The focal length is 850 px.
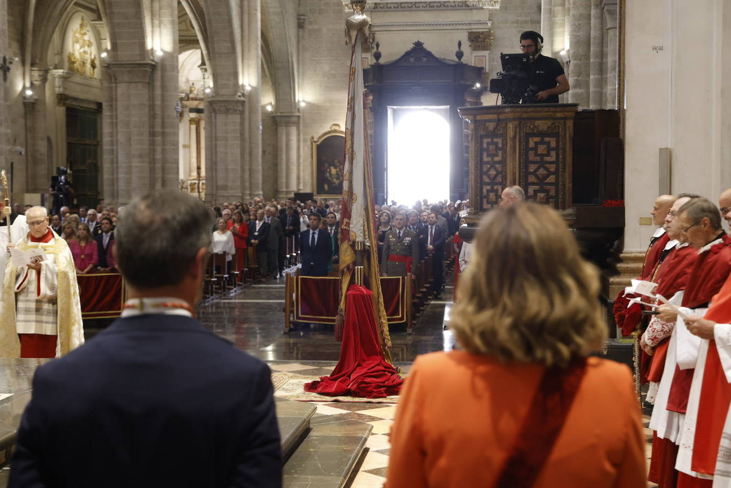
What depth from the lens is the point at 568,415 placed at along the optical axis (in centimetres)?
161

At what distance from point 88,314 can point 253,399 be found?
987 centimetres

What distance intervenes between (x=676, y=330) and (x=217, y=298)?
1101cm

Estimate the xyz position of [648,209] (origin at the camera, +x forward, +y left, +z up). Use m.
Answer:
(7.40, -2.47, 0.30)

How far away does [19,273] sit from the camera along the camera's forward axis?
7.00 metres

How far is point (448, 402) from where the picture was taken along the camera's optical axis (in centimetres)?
163

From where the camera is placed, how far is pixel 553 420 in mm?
1600

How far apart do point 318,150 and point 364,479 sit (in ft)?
89.0

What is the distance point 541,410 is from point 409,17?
89.0 feet

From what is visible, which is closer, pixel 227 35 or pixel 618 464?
pixel 618 464

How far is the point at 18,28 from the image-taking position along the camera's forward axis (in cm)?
2552

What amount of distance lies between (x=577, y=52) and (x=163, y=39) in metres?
8.75

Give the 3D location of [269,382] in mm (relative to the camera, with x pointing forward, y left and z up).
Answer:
(1791, 202, -292)

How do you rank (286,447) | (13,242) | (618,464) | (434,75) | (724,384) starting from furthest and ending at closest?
(434,75) → (13,242) → (286,447) → (724,384) → (618,464)

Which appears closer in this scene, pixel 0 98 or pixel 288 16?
pixel 0 98

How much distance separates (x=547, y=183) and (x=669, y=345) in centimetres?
351

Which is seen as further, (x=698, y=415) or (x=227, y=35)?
(x=227, y=35)

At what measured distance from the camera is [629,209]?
24.4 feet

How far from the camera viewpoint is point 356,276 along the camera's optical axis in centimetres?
792

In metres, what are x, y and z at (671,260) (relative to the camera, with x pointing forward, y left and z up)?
(4.78, -1.72, -0.09)

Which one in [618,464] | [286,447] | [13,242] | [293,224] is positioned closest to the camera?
[618,464]

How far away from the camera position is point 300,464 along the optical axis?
5.04 metres

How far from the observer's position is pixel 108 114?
18.2 m
